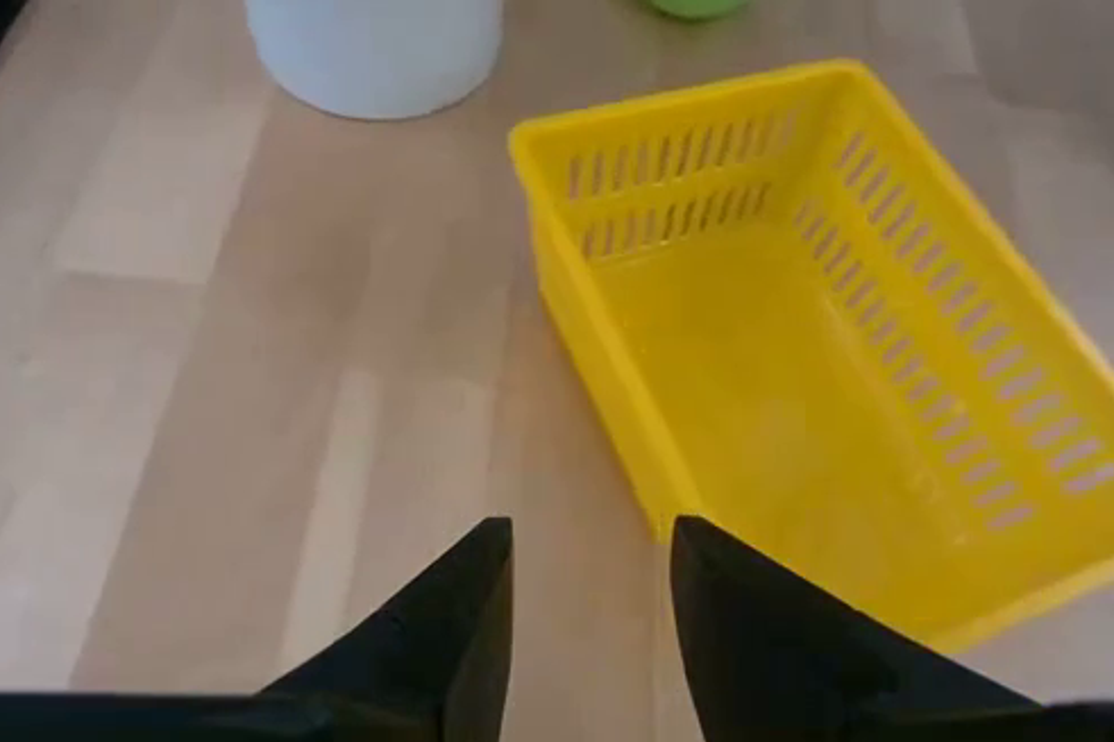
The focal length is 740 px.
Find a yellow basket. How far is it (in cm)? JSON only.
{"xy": [861, 395], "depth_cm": 22.9}
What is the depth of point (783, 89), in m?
0.208
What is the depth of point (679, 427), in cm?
21.8
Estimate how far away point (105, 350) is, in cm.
21.4
